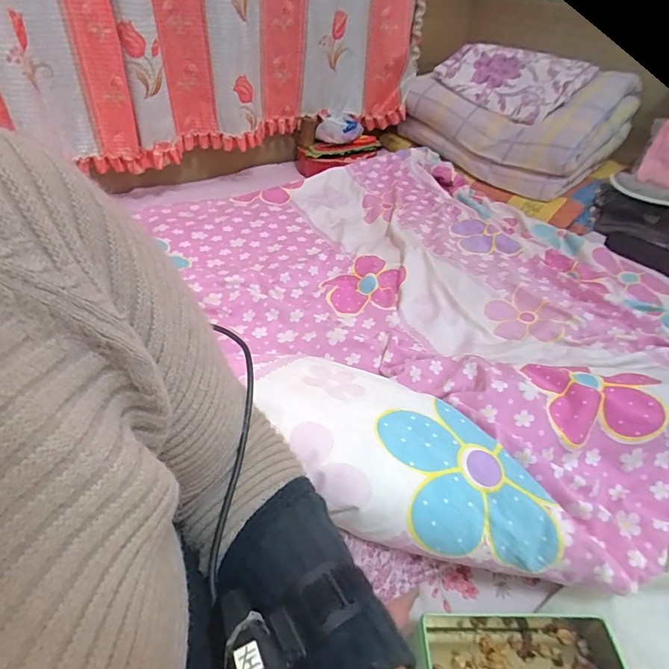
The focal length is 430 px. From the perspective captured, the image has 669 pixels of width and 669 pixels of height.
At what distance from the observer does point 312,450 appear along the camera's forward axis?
1.403 ft

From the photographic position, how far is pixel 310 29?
54.71 inches

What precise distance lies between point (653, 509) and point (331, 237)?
835mm

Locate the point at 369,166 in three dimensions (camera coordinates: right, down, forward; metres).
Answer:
(0.113, -0.536, 1.374)

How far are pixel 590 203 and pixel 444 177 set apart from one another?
1.366 feet

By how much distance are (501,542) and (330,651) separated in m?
0.272

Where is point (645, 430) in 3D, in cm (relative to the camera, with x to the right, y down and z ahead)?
(41.2, 12.7, 57.0)

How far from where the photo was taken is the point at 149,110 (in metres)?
1.068

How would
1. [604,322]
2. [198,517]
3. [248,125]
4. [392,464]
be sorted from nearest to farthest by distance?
1. [198,517]
2. [392,464]
3. [604,322]
4. [248,125]

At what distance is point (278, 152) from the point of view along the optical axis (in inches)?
60.17

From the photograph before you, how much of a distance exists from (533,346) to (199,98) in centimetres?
109.8

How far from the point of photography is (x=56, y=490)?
5.54 inches

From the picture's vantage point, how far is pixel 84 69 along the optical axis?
99.2 centimetres

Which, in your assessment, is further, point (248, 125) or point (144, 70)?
point (248, 125)

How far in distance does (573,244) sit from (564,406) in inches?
24.89

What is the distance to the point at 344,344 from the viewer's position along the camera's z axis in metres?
0.738

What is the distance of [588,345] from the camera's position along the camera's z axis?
810mm

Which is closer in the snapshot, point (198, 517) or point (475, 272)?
point (198, 517)

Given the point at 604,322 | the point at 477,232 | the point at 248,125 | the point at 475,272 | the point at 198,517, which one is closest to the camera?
the point at 198,517

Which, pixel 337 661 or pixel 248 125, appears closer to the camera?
pixel 337 661

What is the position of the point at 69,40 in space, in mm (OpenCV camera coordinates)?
(-588, -653, 955)

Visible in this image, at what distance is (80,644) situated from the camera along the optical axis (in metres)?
0.145

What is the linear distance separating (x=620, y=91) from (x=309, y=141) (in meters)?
0.930
